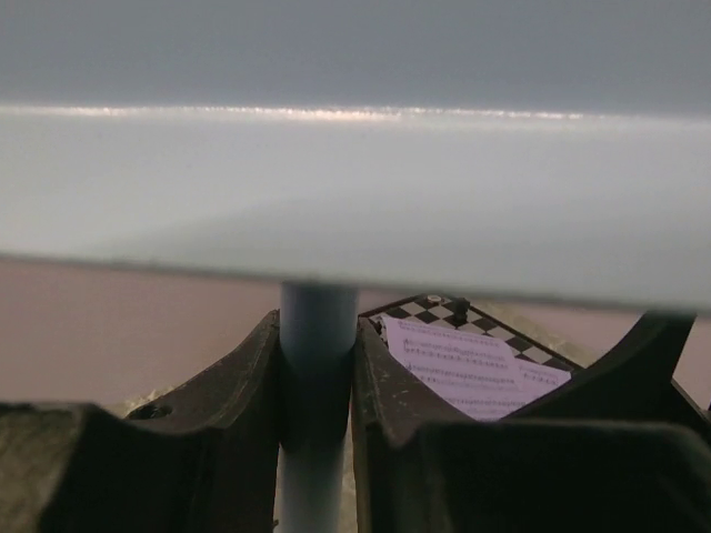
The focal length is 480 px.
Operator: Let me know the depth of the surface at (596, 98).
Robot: Approximately 8.0 centimeters
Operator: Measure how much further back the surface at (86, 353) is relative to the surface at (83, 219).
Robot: Approximately 50.9 centimeters
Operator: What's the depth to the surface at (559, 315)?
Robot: Approximately 90.5 centimeters
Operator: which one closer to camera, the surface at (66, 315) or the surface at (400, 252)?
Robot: The surface at (400, 252)
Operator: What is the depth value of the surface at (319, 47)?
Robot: Approximately 8.2 centimeters
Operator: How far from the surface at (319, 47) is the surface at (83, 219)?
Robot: Approximately 5.1 centimeters
